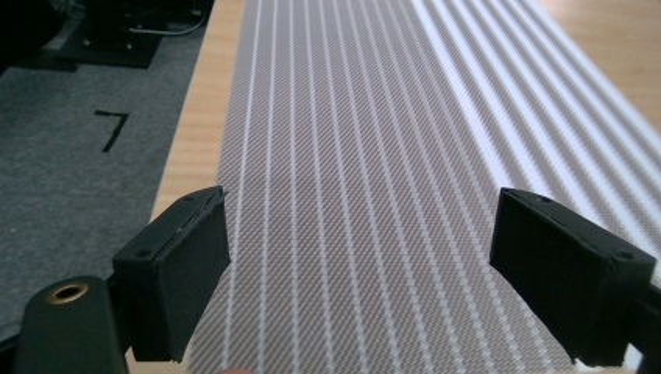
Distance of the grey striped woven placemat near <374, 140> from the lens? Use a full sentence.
As far as I can tell, the grey striped woven placemat near <374, 140> is 0.197 m from the camera.
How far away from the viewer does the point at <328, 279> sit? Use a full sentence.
The camera sees the point at <328, 279> at a depth of 0.144 m.
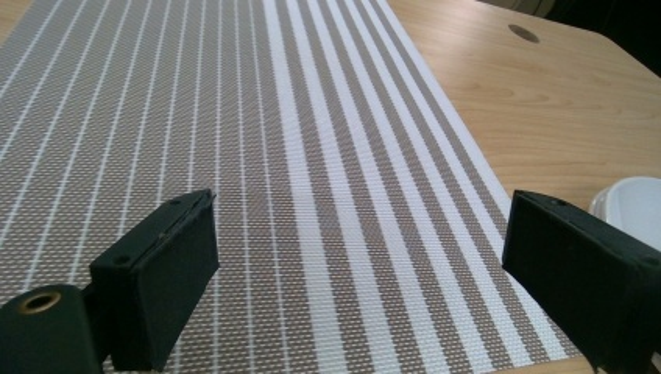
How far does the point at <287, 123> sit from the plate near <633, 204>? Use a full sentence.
The straight-line distance between the plate near <633, 204> and the point at <287, 123> is 0.236 m.
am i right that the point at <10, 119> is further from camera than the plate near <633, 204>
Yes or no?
No
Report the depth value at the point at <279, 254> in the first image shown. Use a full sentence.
Looking through the camera, the point at <279, 254> in the first image shown is about 0.147 m away.
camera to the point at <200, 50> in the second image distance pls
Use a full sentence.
From the lens, the point at <200, 50> in the second image is about 0.232 m away.
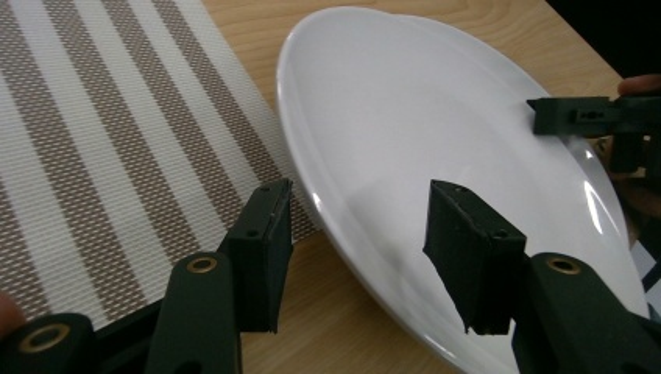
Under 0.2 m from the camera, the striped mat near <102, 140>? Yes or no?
Yes
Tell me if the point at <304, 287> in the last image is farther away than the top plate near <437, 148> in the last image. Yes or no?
No
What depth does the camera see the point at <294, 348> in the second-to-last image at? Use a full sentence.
Measured from the camera, the point at <294, 348> in the second-to-last image is 0.130 m away.
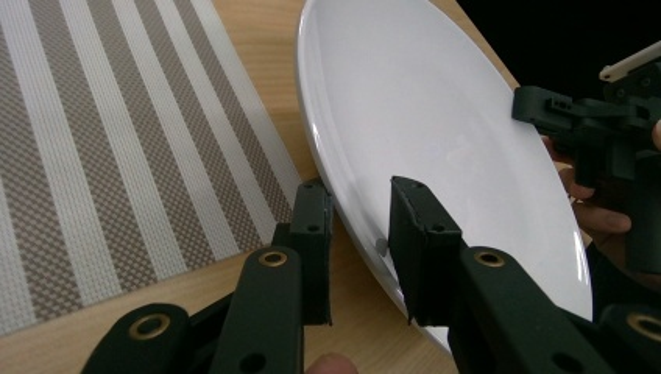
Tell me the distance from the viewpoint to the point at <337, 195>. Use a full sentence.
The distance between the lens and the point at <337, 195> is 0.095 m.
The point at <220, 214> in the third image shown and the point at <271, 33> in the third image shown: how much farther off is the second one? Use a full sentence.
How much farther the point at <271, 33> in the third image shown is than the point at <220, 214> in the third image shown from the camera: 0.066 m.
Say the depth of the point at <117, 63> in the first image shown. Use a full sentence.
The camera sees the point at <117, 63> in the first image shown at a depth of 1.167 m.
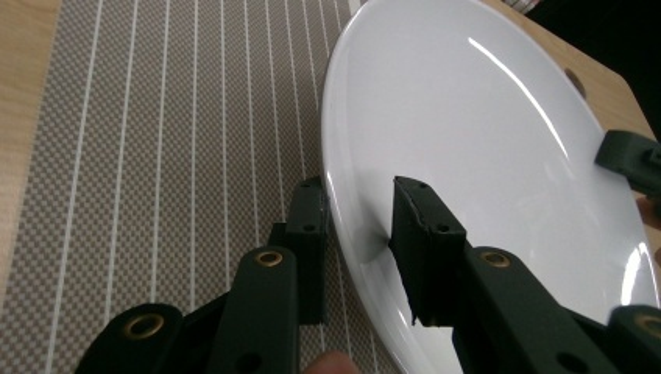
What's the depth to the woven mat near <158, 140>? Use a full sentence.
Along the camera's viewing axis, the woven mat near <158, 140> is 0.133 m out.
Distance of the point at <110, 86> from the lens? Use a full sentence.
The image puts the point at <110, 86> at a depth of 0.131 m.
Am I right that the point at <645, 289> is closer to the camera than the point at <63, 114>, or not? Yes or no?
No
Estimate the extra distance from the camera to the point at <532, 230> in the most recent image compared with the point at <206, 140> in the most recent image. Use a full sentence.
Relative to the camera, the point at <532, 230> in the most recent image is deeper than the point at <206, 140> in the most recent image by 0.034 m.
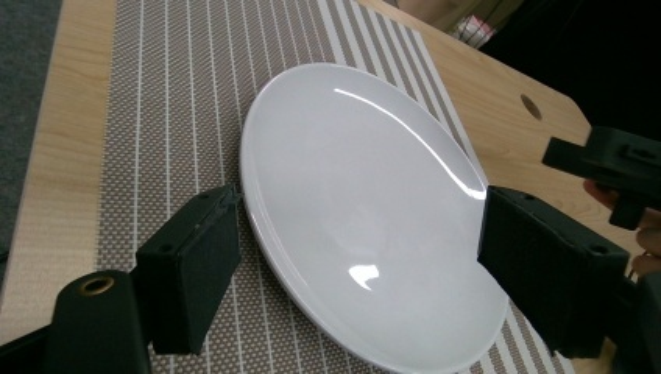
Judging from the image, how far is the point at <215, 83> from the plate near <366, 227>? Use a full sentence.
The point at <215, 83> and the plate near <366, 227> sit about 0.122 m from each other.
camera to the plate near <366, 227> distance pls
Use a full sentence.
The plate near <366, 227> lies at roughly 0.205 m from the camera.
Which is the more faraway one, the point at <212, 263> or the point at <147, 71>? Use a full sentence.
Of the point at <212, 263> and the point at <147, 71>, the more remote from the camera is the point at <147, 71>.
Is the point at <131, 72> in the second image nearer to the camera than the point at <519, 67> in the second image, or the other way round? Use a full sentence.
Between the point at <519, 67> in the second image and the point at <131, 72> in the second image, the one more in the foreground is the point at <131, 72> in the second image.
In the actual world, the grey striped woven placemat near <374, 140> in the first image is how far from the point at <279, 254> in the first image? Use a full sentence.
The 3D distance between the grey striped woven placemat near <374, 140> in the first image and the point at <279, 254> in the first image comes to 0.089 m.
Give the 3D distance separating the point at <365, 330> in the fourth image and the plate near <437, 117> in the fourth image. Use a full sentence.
Between the point at <365, 330> in the fourth image and the plate near <437, 117> in the fourth image, the distance is 0.130 m.
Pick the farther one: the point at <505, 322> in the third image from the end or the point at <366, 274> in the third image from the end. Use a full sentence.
Of the point at <505, 322> in the third image from the end and the point at <366, 274> in the third image from the end, the more remote from the camera is the point at <366, 274> in the third image from the end.
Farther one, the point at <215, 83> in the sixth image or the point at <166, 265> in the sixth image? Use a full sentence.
Depth comparison of the point at <215, 83> in the sixth image and the point at <166, 265> in the sixth image: the farther is the point at <215, 83> in the sixth image.
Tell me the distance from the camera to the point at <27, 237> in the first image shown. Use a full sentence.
The range from the camera to the point at <27, 237> in the first image shown is 0.776 m.
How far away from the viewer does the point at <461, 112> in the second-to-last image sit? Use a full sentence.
The point at <461, 112> in the second-to-last image has a depth from the camera of 0.175 m.
